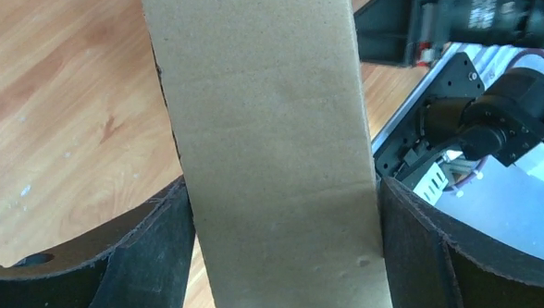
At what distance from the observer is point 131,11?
12.82 inches

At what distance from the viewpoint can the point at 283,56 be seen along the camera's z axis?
11.5cm

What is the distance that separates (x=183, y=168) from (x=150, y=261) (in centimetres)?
3.4

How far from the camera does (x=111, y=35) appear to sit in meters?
0.32

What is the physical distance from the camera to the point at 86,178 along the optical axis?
32.7 cm

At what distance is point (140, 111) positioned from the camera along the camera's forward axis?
33.8cm

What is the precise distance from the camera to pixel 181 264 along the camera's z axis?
12.3 centimetres

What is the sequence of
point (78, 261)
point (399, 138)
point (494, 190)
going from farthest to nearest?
point (494, 190) → point (399, 138) → point (78, 261)

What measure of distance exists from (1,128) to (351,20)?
0.29 metres

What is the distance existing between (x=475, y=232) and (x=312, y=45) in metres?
0.07

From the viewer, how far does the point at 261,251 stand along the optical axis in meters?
0.13

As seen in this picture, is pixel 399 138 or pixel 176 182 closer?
pixel 176 182

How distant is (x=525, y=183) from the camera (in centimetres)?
58.8

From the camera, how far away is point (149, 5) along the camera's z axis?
0.365 feet

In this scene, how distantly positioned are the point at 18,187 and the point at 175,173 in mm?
116

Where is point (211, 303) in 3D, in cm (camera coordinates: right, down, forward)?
(-5.7, 14.2, 38.8)

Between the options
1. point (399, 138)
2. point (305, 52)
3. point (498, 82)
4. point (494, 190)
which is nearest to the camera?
point (305, 52)

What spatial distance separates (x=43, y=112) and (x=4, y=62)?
0.141 ft

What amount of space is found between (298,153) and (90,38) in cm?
26.1

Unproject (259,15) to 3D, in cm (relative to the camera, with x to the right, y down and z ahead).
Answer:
(-0.3, -3.9, 11.2)

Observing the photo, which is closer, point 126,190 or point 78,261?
point 78,261

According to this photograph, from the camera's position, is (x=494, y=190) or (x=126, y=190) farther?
(x=494, y=190)

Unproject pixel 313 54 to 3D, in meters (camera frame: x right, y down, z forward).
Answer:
(0.012, -0.029, 0.115)
